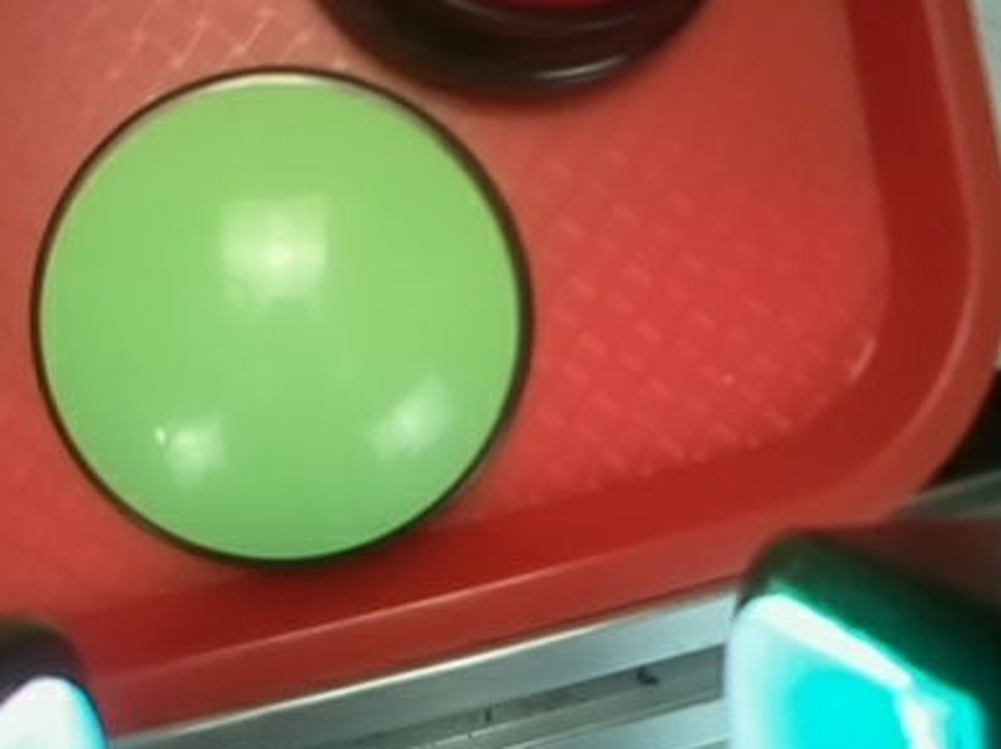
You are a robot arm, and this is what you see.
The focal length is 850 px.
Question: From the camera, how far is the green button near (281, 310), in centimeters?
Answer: About 12.4 centimeters from the camera.

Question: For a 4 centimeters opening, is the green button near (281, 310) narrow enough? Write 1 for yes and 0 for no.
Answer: 0

